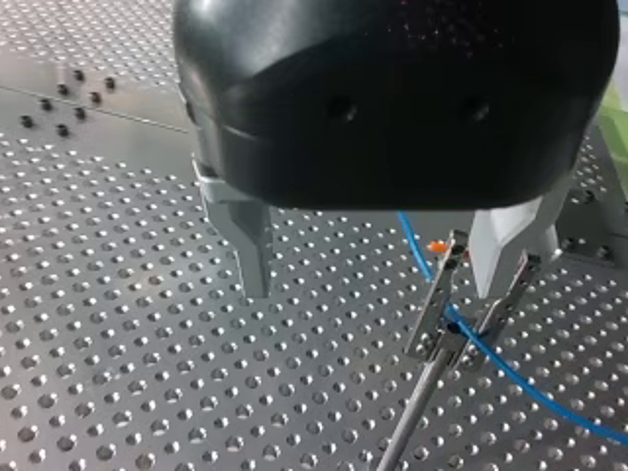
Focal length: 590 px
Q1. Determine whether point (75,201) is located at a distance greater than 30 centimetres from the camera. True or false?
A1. True

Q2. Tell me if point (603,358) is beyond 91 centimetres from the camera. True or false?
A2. False

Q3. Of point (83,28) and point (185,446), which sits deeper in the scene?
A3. Point (83,28)

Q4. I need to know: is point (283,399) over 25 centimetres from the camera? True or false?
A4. True

